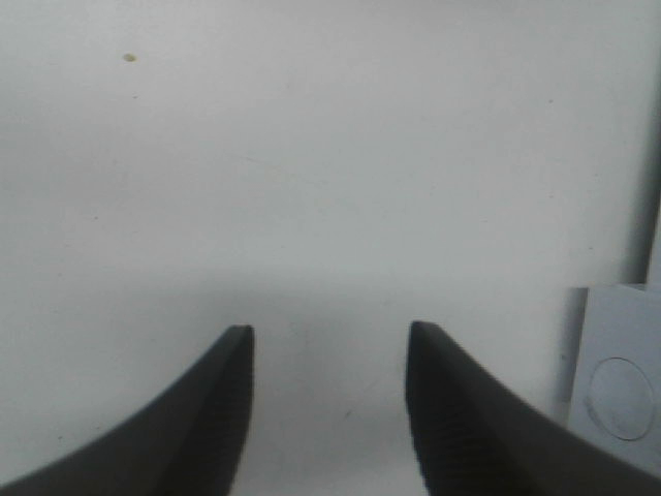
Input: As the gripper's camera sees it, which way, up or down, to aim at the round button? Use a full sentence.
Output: The gripper, to aim squarely at the round button, must move in the image down.
